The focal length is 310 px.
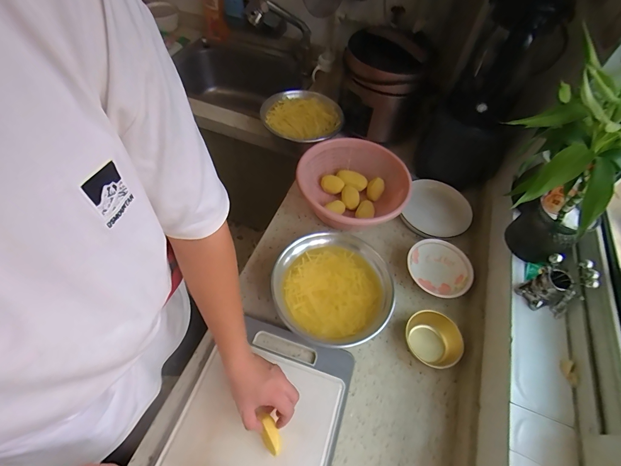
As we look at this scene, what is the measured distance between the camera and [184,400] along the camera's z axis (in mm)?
580

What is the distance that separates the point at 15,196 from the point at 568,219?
2.494ft

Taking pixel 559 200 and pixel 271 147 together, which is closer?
pixel 559 200

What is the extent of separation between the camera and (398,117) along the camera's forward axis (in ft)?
3.272

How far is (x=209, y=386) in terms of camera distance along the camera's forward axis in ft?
1.978

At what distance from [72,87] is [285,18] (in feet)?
3.744

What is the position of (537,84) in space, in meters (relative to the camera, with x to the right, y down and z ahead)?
(0.583, -0.381, 0.804)

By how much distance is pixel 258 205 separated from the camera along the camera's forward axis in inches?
42.16

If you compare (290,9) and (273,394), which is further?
(290,9)

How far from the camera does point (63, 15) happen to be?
0.604 feet

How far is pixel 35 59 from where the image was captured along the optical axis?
179 mm

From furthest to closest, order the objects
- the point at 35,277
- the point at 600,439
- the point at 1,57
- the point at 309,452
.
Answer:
the point at 309,452 → the point at 600,439 → the point at 35,277 → the point at 1,57

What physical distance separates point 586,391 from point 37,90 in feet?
2.427

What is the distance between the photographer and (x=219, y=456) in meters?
0.538

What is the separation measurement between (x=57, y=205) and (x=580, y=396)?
71.1cm

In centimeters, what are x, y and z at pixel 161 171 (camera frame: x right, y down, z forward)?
(-14.6, -6.1, 30.9)

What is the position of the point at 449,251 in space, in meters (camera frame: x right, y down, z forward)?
(0.341, 0.045, 0.768)

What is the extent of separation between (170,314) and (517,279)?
2.181 feet

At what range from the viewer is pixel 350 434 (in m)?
0.576

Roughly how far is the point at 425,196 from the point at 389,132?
10.65 inches

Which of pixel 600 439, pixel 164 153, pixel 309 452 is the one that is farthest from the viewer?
pixel 309 452

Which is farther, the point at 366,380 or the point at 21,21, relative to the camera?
the point at 366,380

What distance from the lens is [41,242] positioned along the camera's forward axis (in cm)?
21.2
